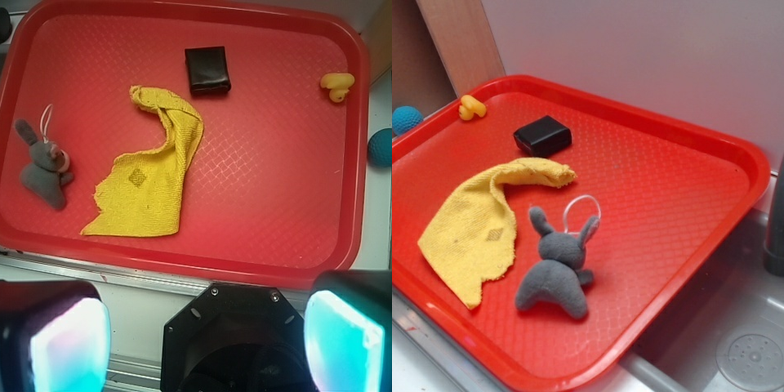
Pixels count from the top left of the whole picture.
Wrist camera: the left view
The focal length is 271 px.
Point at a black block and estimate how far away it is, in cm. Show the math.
Location: (207, 70)
Endpoints: (188, 74), (227, 68)
Size in pixels = sqrt((227 - 188)^2 + (74 - 68)^2) = 39 px
Physical size ≈ 4.1 cm
Distance = focal length * physical size / size in pixels = 271 * 4.1 / 39 = 28.5 cm
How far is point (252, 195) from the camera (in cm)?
27.7
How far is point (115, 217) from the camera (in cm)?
27.0
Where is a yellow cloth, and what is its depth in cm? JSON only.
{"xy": [149, 176], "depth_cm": 27.0}
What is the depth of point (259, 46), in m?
0.29
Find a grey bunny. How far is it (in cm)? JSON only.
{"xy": [44, 168], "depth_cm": 26.3}
